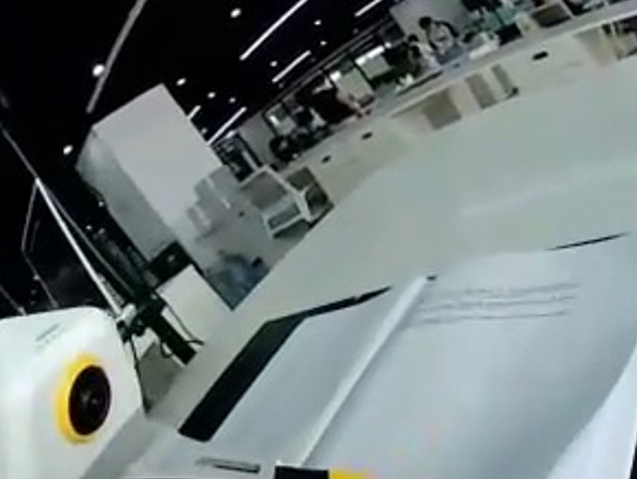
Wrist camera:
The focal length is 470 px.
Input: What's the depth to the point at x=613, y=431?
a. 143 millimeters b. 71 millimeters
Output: a
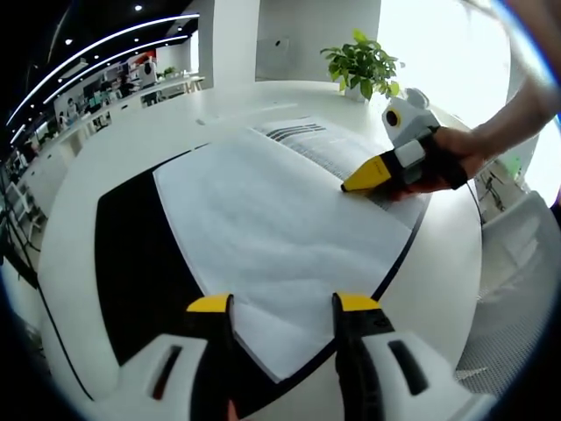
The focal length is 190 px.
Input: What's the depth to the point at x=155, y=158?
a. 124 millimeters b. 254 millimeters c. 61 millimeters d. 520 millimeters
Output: b
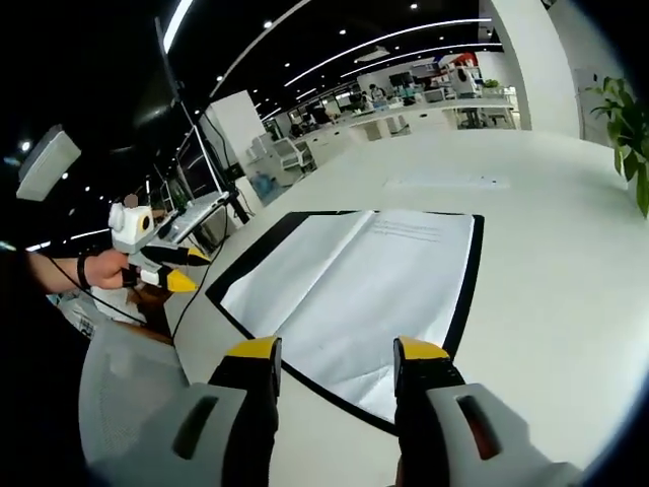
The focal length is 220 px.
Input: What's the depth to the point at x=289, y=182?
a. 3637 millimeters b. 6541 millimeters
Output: a
